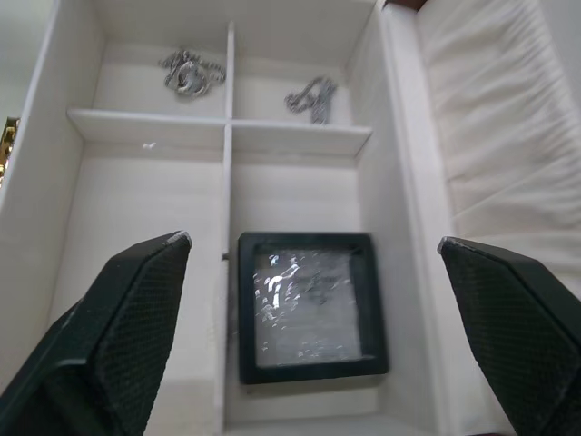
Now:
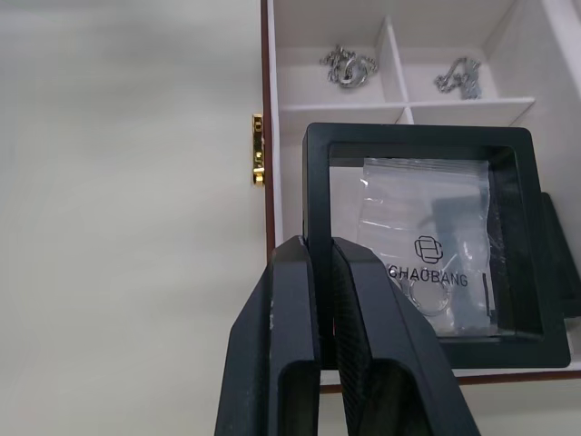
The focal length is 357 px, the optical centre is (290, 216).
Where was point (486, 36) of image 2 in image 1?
[344, 58]
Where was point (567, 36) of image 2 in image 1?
[403, 70]
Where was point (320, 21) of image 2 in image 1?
[152, 17]
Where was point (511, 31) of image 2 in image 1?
[364, 56]
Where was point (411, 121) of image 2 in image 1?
[231, 142]
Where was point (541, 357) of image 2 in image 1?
on the gripper
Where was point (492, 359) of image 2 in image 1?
on the gripper
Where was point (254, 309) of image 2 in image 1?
on the gripper
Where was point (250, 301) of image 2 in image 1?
on the gripper
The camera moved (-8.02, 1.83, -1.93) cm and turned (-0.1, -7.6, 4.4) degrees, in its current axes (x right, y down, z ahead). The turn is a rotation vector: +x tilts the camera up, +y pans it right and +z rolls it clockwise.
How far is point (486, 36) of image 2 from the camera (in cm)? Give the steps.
Same point in image 1: (344, 58)
Lens distortion: small
With the camera's turn undone = (344, 58) rotated by (0.1, 7.6, -4.4) degrees = (381, 47)
Disparity in x = 381 − 486 = -105 px
Pixels from centre = 381 − 290 = 91 px
Depth = (focal length × move right − pixels from centre × move ahead) ÷ disparity = (357 × (-8.02) − 91 × (-1.93)) ÷ (-105) = (-2863.14 − (-175.63)) ÷ (-105) = -2687.51 ÷ (-105) = 25.6 cm
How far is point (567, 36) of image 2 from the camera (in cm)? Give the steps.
Same point in image 1: (403, 70)
Lens distortion: small
With the camera's turn undone = (403, 70) rotated by (0.1, 7.6, -4.4) degrees = (445, 51)
Disparity in x = 445 − 567 = -122 px
Pixels from centre = 445 − 290 = 155 px
Depth = (focal length × move right − pixels from centre × move ahead) ÷ disparity = (357 × (-8.02) − 155 × (-1.93)) ÷ (-122) = (-2863.14 − (-299.15)) ÷ (-122) = -2563.99 ÷ (-122) = 21.0 cm
